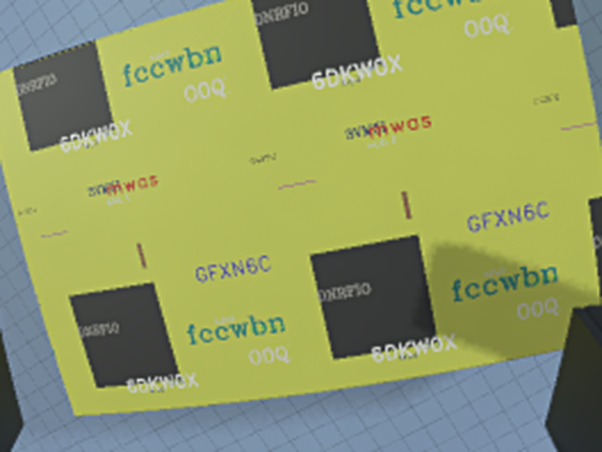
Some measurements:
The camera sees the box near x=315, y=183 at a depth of 178 millimetres.
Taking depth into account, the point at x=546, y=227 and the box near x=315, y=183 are 63 millimetres apart.
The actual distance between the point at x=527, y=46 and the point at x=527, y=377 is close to 127 millimetres.
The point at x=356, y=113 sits 172 millimetres from the camera.
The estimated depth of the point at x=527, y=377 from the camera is 232 millimetres.
